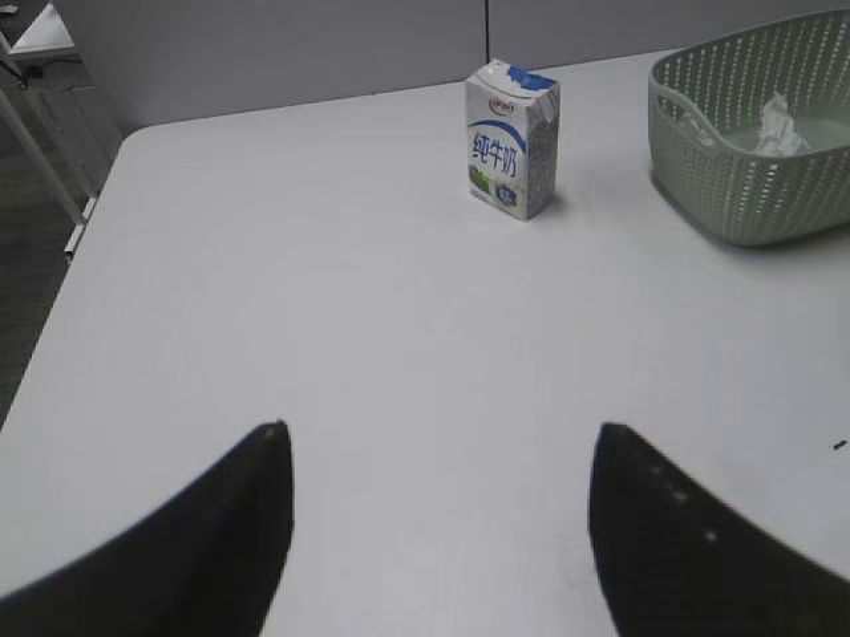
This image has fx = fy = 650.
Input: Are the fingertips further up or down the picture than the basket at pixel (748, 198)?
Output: down
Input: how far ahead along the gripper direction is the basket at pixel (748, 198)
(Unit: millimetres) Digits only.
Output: 310
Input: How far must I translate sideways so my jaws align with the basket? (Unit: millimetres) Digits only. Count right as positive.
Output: 198
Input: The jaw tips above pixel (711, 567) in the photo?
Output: yes
